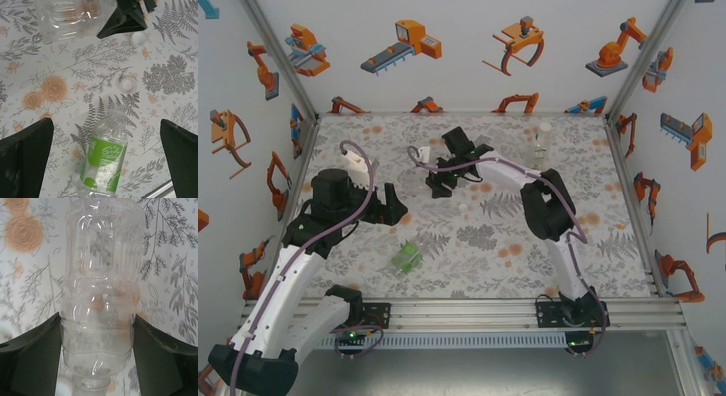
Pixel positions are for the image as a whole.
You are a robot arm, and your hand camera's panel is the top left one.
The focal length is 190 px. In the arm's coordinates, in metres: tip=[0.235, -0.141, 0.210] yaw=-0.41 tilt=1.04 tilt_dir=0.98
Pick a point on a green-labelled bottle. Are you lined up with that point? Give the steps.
Green-labelled bottle: pixel (103, 161)
Going straight down, the gripper lands at: (74, 124)
Offset right in the picture ≈ 0.038 m
Offset up in the picture ≈ -0.055 m
Picture right, in the arm's axes = (cos(yaw), sin(yaw)) = (cos(-0.41), sin(-0.41)) = (0.917, -0.399)
Picture up, in the arm's axes = (-sin(yaw), cos(yaw)) = (0.399, 0.917)
Move = offset right * picture right + offset up * picture up = 0.038 * (0.917, -0.399) + (-0.055) * (0.399, 0.917) = (0.013, -0.066) m
Goal = tip + move = (0.235, -0.141) + (0.013, -0.066) = (0.248, -0.207) m
Distance to move = sqrt(0.013^2 + (-0.066)^2) = 0.067 m
Lined up (within 0.02 m)? 0.067 >= 0.02, so no
